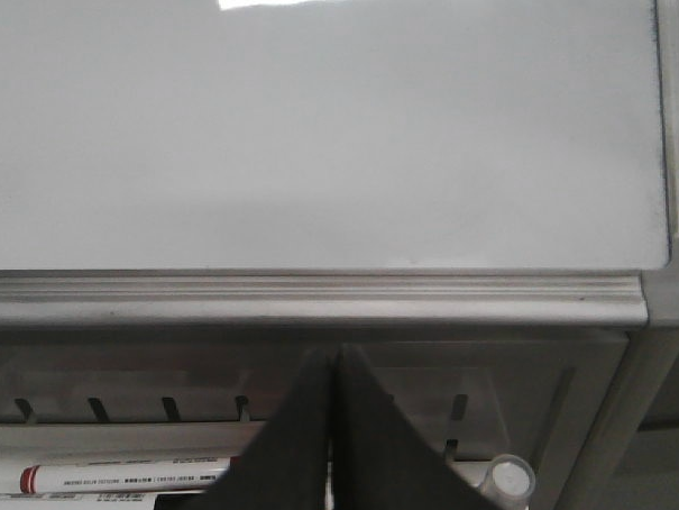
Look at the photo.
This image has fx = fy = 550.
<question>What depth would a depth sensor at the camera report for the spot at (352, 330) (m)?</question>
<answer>Around 0.207 m</answer>
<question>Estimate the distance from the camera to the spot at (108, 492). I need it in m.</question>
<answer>Around 0.309 m</answer>
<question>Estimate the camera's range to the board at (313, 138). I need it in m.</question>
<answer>Around 0.204 m</answer>
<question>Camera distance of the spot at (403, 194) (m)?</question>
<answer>Around 0.204 m</answer>
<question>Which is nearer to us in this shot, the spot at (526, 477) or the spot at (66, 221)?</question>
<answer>The spot at (66, 221)</answer>
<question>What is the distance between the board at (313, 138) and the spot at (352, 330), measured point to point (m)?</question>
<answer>Around 0.073 m</answer>
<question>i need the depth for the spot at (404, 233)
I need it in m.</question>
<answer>Around 0.204 m</answer>
